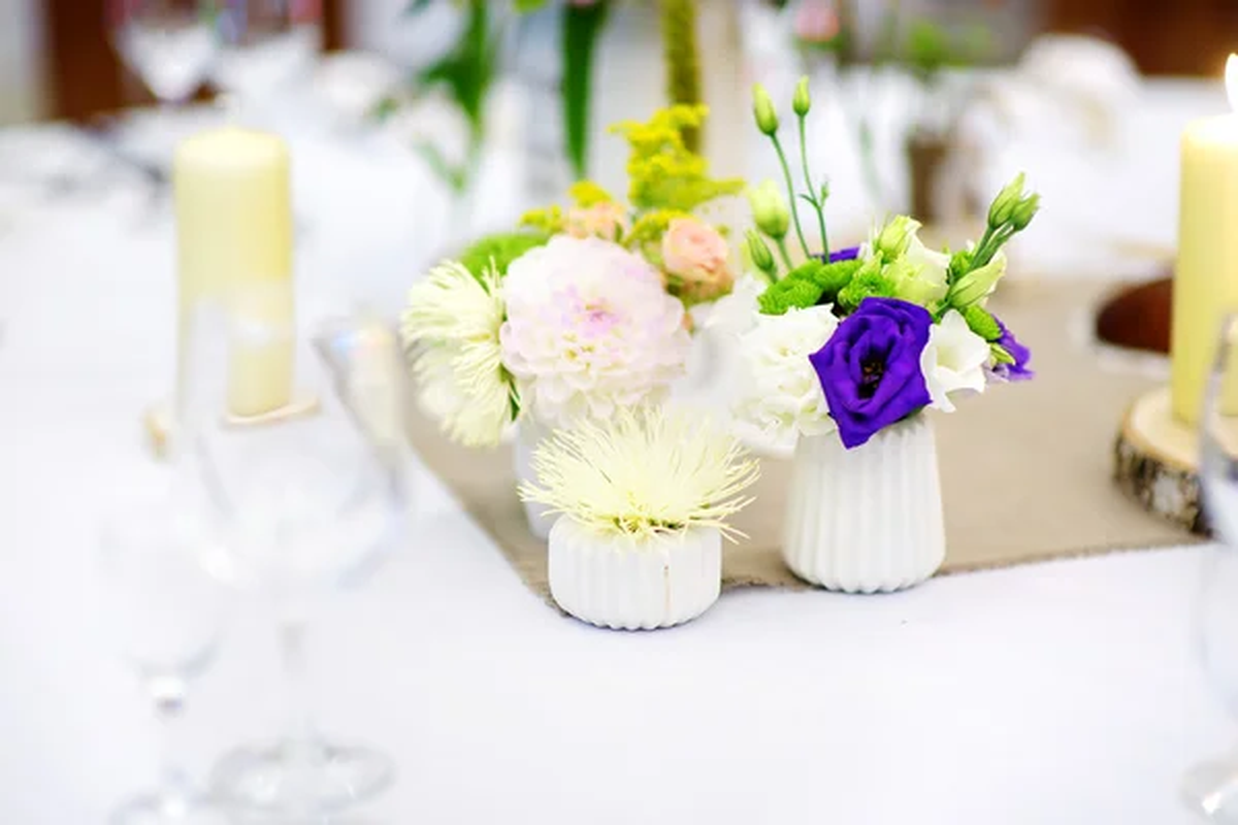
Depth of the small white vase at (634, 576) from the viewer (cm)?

103.1 centimeters

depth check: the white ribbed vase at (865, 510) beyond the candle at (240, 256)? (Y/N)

N

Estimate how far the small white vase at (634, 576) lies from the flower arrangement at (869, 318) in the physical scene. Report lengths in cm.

15.9 centimeters

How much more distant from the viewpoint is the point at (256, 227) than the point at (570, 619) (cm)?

16.4 centimeters

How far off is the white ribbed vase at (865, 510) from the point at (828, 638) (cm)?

6.2 centimeters

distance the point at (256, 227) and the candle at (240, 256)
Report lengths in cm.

1.8 centimeters

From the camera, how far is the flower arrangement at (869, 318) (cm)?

100.0 centimeters

